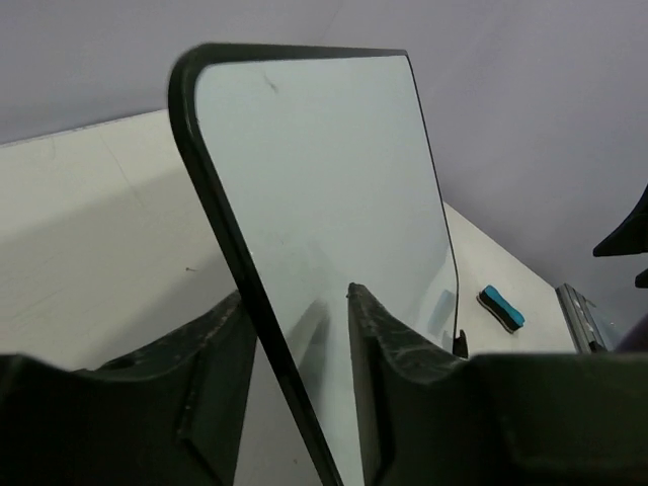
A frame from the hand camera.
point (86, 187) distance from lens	12.8 inches
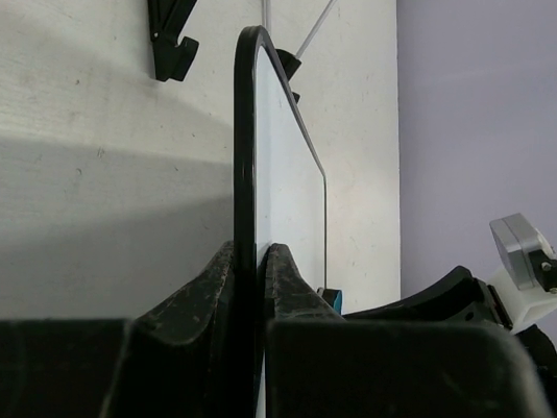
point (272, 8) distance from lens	17.2 inches
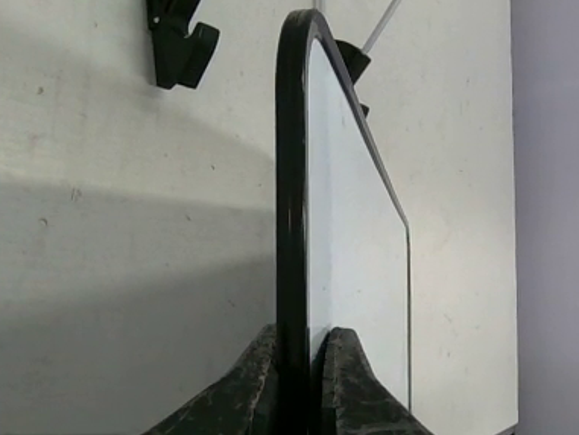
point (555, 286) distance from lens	31.0 inches
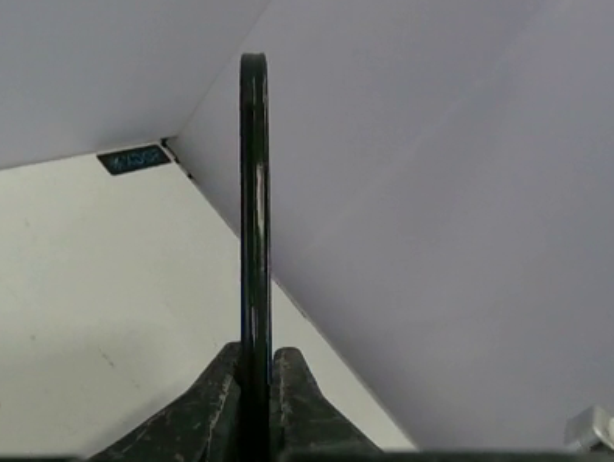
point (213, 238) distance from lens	30.6 inches
